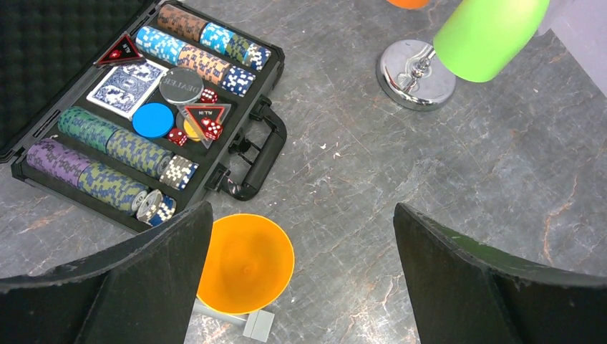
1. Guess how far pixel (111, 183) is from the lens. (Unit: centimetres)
35.4 centimetres.
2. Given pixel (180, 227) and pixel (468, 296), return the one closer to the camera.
Pixel (468, 296).
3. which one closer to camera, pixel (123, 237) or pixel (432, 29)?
Pixel (123, 237).
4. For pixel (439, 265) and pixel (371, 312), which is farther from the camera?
Pixel (371, 312).
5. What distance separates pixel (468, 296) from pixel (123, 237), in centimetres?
42.5 centimetres.
